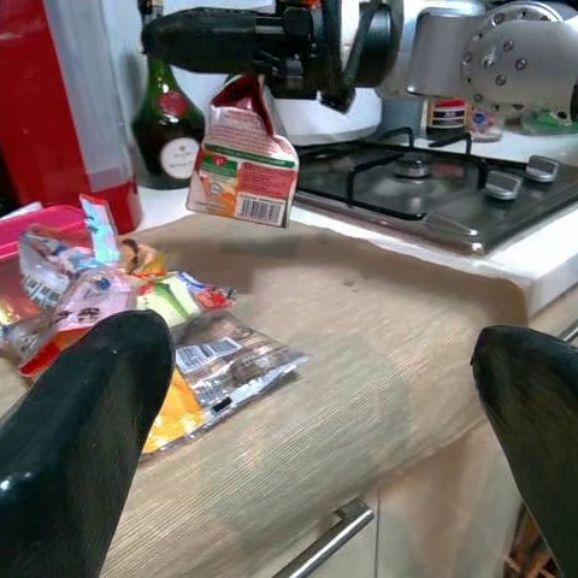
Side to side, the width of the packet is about fifty-six millimetres.
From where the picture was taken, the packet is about two hundred eighty-seven millimetres away.
